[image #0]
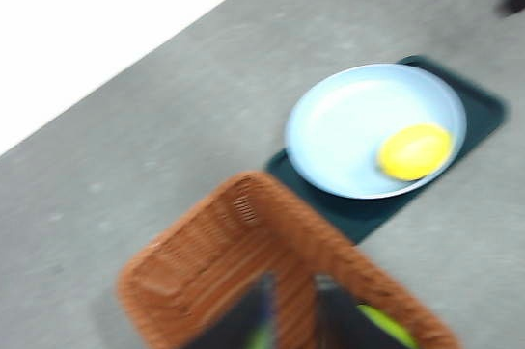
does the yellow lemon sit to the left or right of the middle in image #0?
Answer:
Right
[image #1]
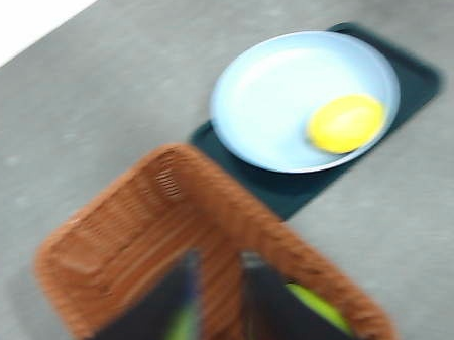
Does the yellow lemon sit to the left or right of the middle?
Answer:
Right
